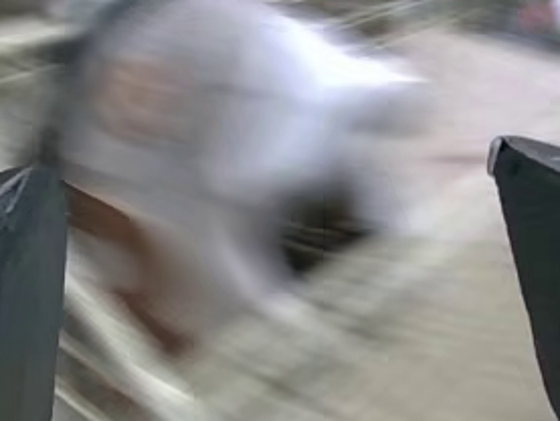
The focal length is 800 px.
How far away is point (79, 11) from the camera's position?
0.549 ft

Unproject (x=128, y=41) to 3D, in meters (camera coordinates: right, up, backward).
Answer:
(-0.031, 0.035, -0.160)

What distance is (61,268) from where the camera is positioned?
95 mm

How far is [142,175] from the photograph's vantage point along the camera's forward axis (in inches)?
6.30

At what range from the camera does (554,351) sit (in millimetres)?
93

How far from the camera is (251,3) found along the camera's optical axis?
6.61 inches

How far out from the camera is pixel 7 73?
6.61 inches

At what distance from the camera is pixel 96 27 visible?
0.163m

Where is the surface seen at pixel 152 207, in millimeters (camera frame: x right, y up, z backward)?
(-26, 1, -161)

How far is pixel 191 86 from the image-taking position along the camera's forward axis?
155mm

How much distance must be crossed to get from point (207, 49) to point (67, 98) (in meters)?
0.032

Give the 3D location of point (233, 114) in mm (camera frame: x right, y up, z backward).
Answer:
(-9, 19, -154)

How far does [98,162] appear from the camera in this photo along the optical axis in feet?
0.533
